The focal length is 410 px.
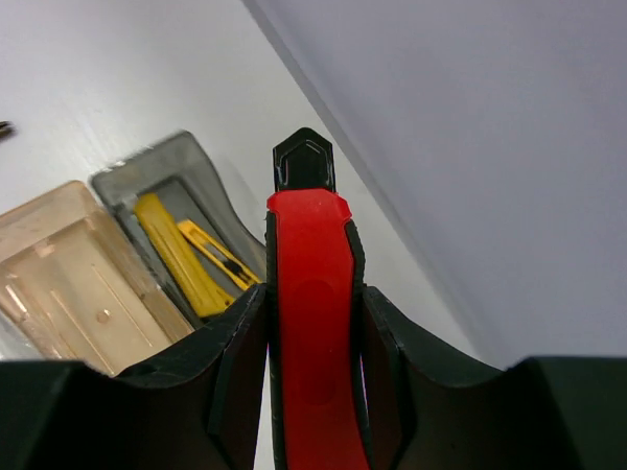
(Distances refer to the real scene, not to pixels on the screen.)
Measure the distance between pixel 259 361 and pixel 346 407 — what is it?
3.0cm

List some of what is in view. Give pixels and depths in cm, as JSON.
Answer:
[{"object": "glossy red-handled cutter", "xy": [306, 228], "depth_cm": 12.8}]

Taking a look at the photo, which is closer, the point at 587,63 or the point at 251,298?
the point at 251,298

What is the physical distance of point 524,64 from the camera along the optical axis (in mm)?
278

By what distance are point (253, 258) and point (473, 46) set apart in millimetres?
229

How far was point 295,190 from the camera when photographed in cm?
13.2

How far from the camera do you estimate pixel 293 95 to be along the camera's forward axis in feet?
1.41

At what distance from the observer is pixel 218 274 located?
33.7 cm

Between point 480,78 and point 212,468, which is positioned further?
point 480,78

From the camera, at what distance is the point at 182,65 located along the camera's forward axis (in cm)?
39.0

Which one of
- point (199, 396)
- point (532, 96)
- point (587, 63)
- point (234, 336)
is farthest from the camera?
point (532, 96)

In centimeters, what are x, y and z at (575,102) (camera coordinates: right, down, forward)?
(17.1, -8.6, 26.6)

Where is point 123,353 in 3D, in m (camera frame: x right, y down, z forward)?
(-0.144, 0.090, 0.309)

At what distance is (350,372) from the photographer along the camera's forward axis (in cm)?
12.4

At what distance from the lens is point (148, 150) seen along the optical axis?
295 millimetres

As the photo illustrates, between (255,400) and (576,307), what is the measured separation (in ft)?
1.10

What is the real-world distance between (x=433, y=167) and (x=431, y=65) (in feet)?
0.31

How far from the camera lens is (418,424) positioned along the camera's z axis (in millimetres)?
57
